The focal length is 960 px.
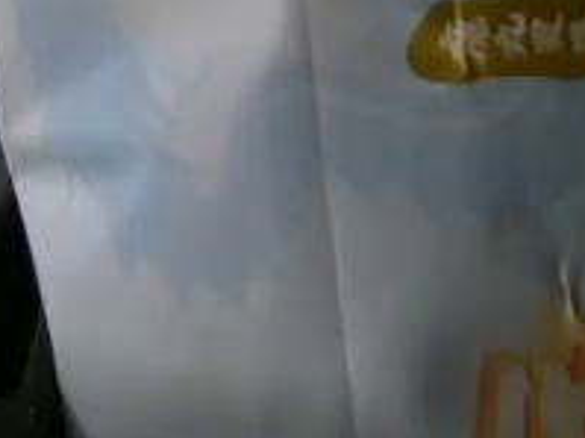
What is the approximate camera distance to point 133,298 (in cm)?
8.3

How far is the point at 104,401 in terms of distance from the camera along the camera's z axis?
0.084m

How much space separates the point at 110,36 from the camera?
0.249 feet

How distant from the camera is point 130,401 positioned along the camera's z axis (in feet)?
0.277

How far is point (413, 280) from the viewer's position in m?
0.080

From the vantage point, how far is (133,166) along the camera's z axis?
0.263 ft

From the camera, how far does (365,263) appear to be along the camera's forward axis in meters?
0.080
